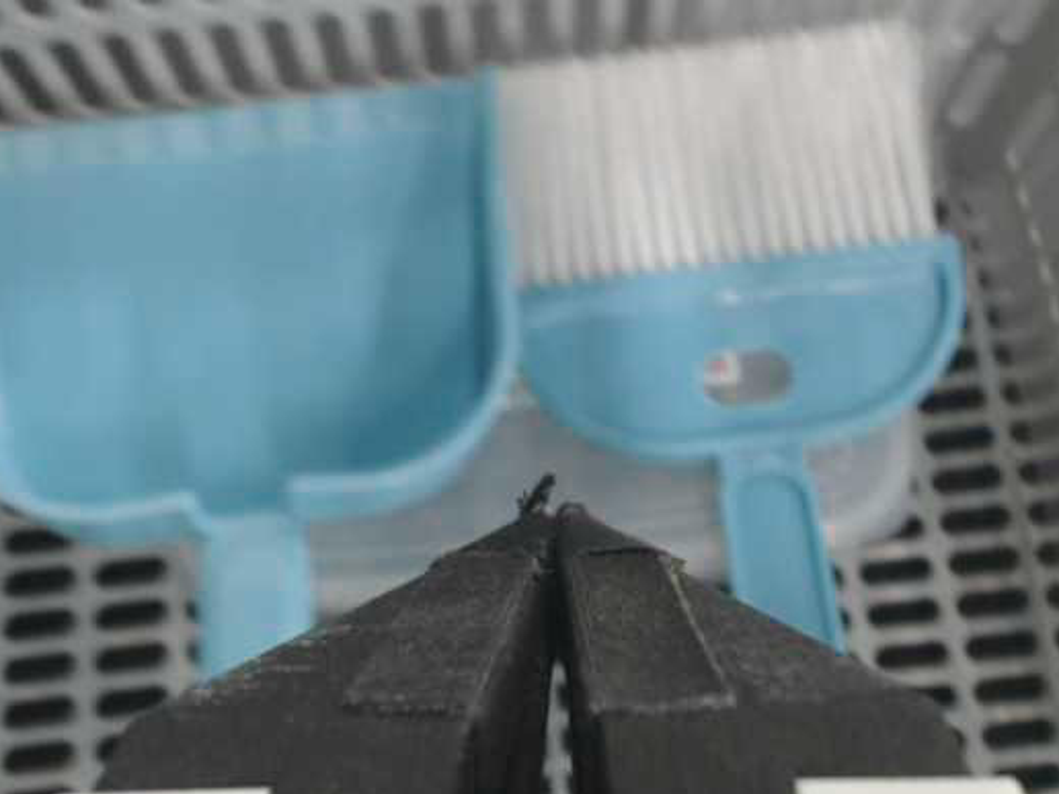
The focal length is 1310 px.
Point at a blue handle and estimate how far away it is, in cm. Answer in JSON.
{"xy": [780, 569], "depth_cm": 33.9}
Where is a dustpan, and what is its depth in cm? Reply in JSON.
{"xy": [232, 327], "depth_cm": 36.9}
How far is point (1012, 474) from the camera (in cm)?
42.9
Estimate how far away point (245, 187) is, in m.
0.38
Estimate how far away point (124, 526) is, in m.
0.32
